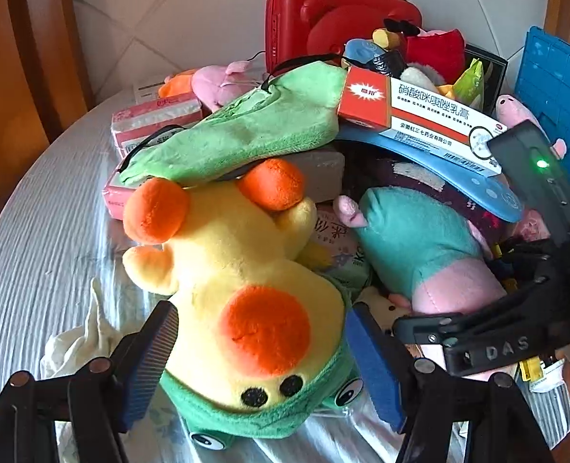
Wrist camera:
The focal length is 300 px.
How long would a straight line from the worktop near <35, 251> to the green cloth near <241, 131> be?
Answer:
Straight line: 28.7 cm.
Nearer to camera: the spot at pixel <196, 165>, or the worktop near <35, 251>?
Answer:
The spot at pixel <196, 165>, I think.
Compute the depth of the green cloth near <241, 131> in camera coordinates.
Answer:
Somewhere near 19.3 cm.
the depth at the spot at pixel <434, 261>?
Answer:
Maybe 17.5 cm.
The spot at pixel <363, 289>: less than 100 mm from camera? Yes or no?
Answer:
No.
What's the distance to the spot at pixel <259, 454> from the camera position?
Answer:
Around 16.0 cm.
